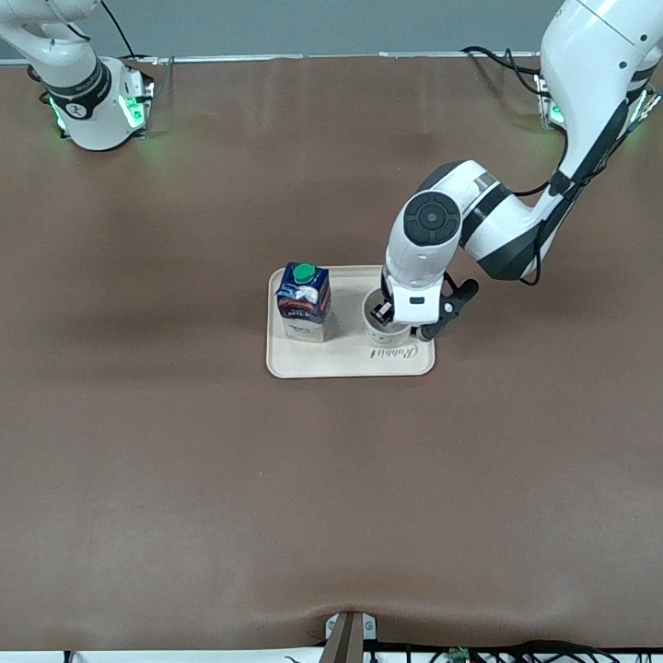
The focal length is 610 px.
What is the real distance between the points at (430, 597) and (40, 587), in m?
0.630
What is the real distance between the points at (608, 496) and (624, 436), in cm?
11.1
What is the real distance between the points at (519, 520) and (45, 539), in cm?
79.0
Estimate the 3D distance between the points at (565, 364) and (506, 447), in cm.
19.1
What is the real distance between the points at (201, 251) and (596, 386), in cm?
78.2
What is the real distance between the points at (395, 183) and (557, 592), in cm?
80.0
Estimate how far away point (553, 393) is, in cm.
107.8
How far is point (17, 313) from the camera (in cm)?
116.0
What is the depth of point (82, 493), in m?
1.040
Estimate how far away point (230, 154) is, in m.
1.279
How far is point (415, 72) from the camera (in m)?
1.331
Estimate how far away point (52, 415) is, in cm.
108.9
